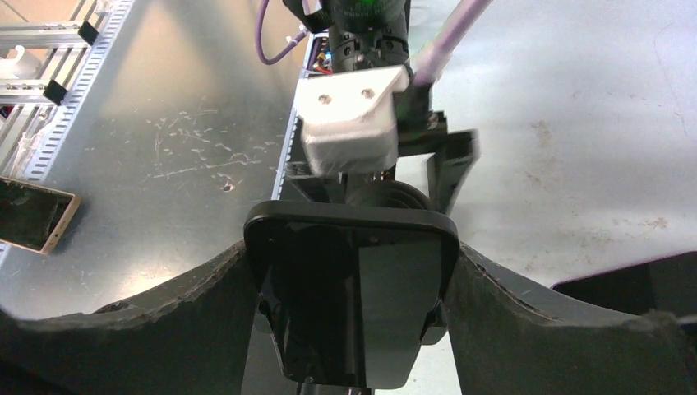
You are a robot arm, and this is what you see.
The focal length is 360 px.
Query: If you stretched a string from the spot at pixel 308,261 straight to the spot at pixel 299,158, how long would it be? No need to be exact. Write numbers in words.
Result: three hundred twenty-two millimetres
Query: Say the depth of the spot at pixel 299,158. No need to be exact. Write numbers in words.
Result: four hundred thirty-two millimetres
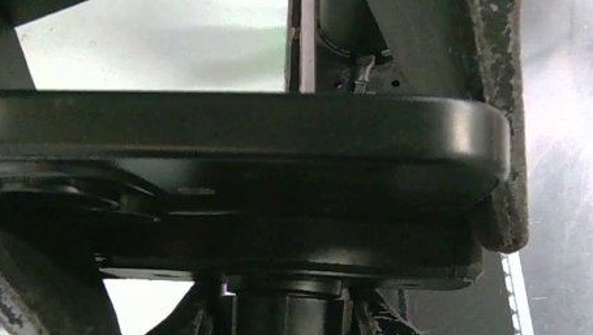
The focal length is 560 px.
Query: If you stretched a string from the spot at pixel 107,232 straight to the spot at pixel 381,138, how long would it be? No need to be exact. Write numbers in words.
Result: fifty-nine millimetres
Query: Say the depth of the spot at pixel 249,175. No need to be exact. Write numbers in words.
Result: sixty-nine millimetres
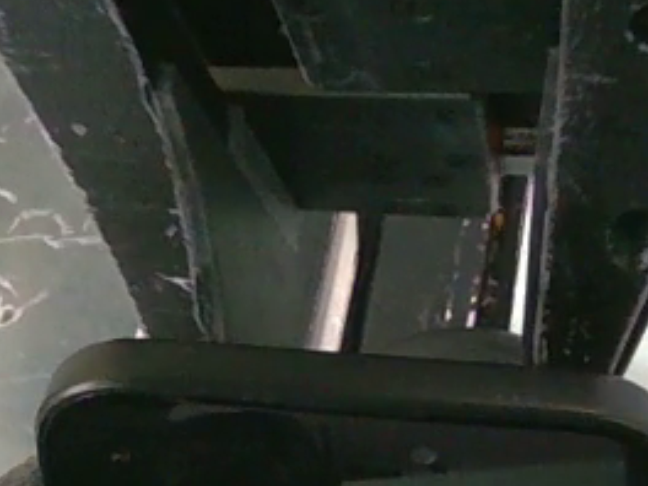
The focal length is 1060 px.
Query: If you stretched a string from the spot at pixel 563,195 straight to the spot at pixel 35,6, how long would it be? No need to be exact. Write numbers in words.
Result: sixty-eight millimetres
Query: Say the depth of the spot at pixel 499,285. No need to be exact. Write numbers in words.
Result: four hundred three millimetres
